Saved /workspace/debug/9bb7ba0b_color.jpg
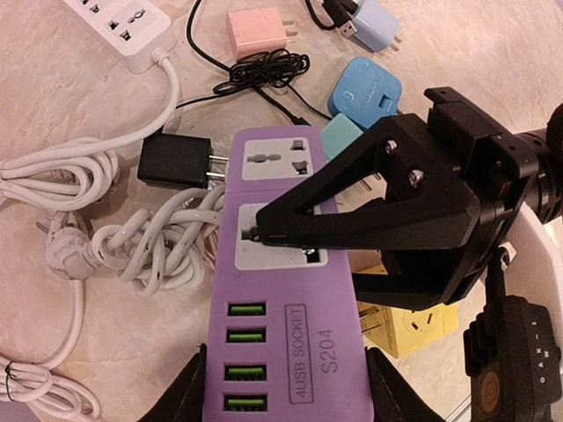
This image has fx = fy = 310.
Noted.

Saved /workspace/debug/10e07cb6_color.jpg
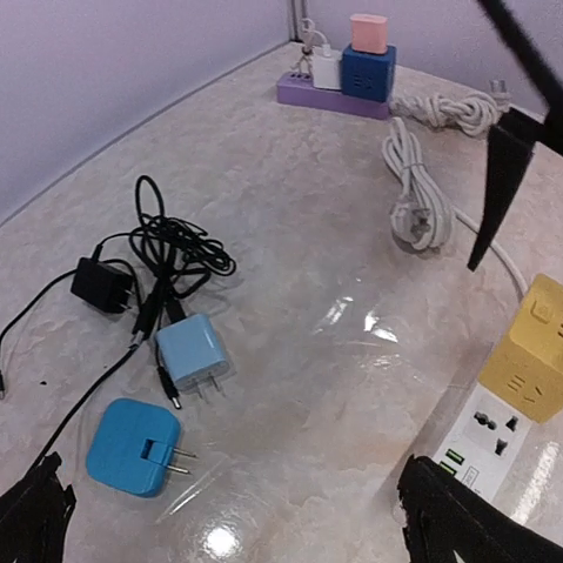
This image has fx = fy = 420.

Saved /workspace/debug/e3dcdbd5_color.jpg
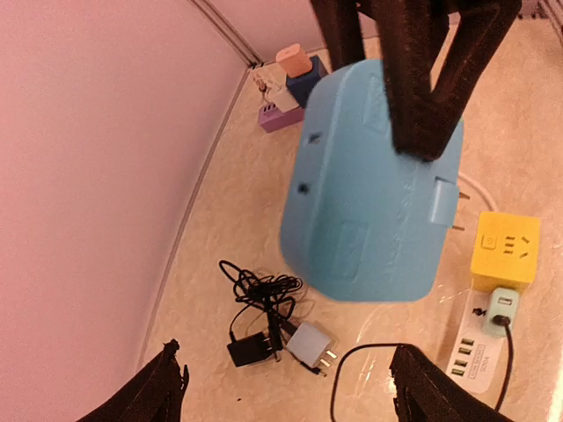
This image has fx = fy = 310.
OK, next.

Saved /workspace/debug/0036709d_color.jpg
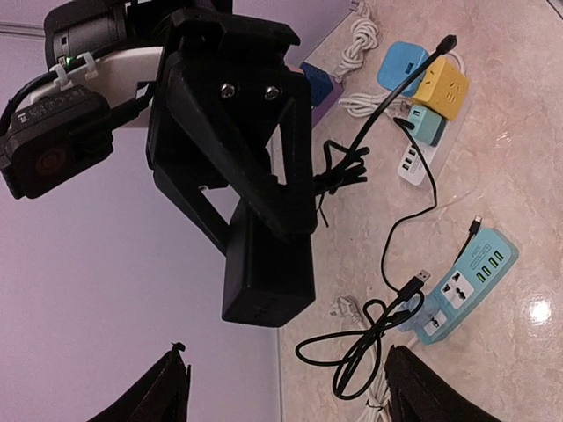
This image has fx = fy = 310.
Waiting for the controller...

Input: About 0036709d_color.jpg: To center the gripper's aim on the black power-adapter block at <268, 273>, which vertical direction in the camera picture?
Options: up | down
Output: up
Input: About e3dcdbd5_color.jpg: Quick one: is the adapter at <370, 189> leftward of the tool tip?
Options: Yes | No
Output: No
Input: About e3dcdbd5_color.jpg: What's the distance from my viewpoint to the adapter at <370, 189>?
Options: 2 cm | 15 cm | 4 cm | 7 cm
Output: 7 cm
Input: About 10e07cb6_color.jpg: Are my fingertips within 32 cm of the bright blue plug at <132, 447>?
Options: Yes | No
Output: Yes
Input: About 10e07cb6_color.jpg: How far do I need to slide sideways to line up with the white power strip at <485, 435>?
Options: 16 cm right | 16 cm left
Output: 16 cm right
